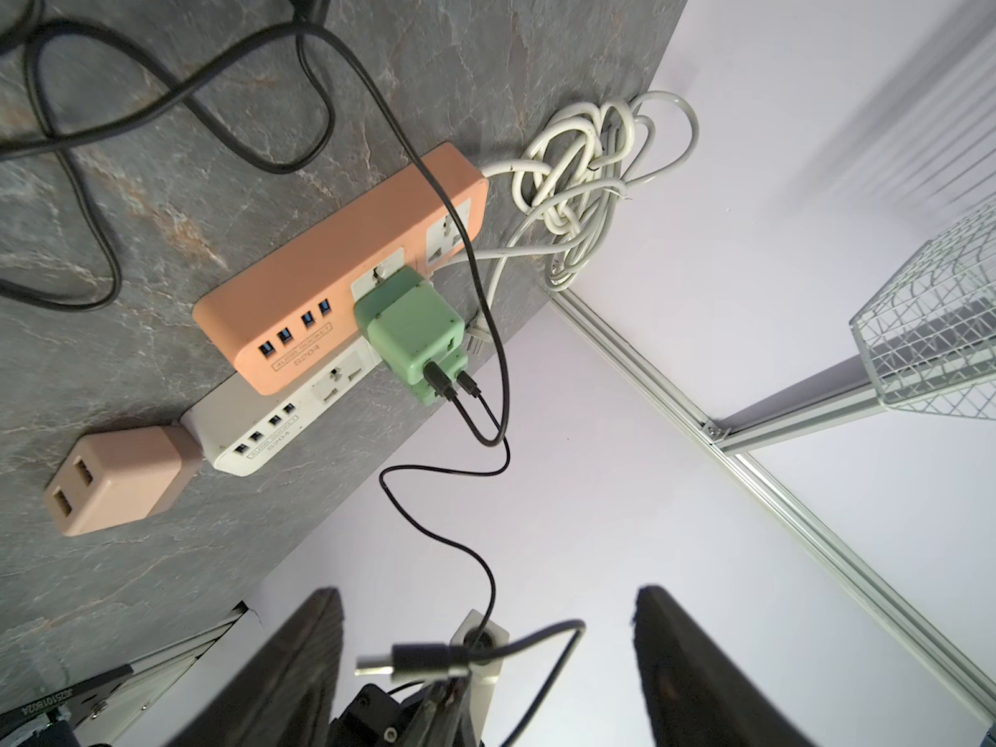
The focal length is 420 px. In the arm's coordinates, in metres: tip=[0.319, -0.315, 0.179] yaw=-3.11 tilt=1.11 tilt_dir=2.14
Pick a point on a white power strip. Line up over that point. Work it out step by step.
White power strip: at (243, 424)
Going straight down, the gripper lands at: (80, 164)
Error right in the picture ≈ -0.051 m (measured parallel to the ground, though from here the point appears right of the landing spot)
Error up in the picture ≈ -0.124 m
Picture right, in the arm's axes = (cos(yaw), sin(yaw)) = (cos(-3.11), sin(-3.11)) = (-1.000, -0.032)
Picture up, in the arm's axes = (-sin(yaw), cos(yaw)) = (0.032, -1.000)
Move = error right * picture right + error up * picture up = -0.051 * (-1.000, -0.032) + (-0.124) * (0.032, -1.000) = (0.047, 0.126) m
New position = tip + move = (0.319, -0.315) + (0.047, 0.126) = (0.366, -0.189) m
Length of the move = sqrt(0.047^2 + 0.126^2) = 0.134 m
Already lined up (within 0.02 m)? 0.134 >= 0.02, so no
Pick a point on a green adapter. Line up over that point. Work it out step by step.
Green adapter: at (409, 322)
Going straight down, the gripper lands at: (80, 164)
Error right in the picture ≈ 0.047 m
Error up in the picture ≈ -0.103 m
Picture right, in the arm's axes = (cos(yaw), sin(yaw)) = (cos(-3.11), sin(-3.11)) = (-1.000, -0.032)
Picture up, in the arm's axes = (-sin(yaw), cos(yaw)) = (0.032, -1.000)
Move = error right * picture right + error up * picture up = 0.047 * (-1.000, -0.032) + (-0.103) * (0.032, -1.000) = (-0.050, 0.101) m
New position = tip + move = (0.319, -0.315) + (-0.050, 0.101) = (0.269, -0.214) m
Length of the move = sqrt((-0.050)^2 + 0.101^2) = 0.113 m
Already lined up (within 0.02 m)? 0.113 >= 0.02, so no
